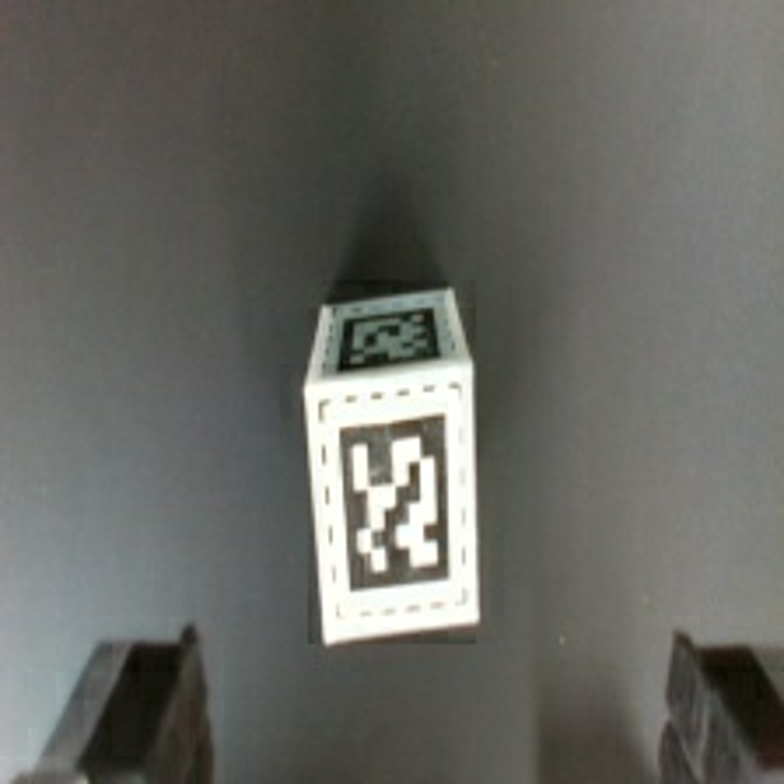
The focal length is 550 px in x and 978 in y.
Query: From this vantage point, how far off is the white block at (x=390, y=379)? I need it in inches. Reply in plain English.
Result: The z-distance from the camera to the white block at (x=390, y=379) is 3.9 inches.
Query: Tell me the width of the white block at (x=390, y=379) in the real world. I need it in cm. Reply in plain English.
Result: The width across the white block at (x=390, y=379) works out to 3.0 centimeters.
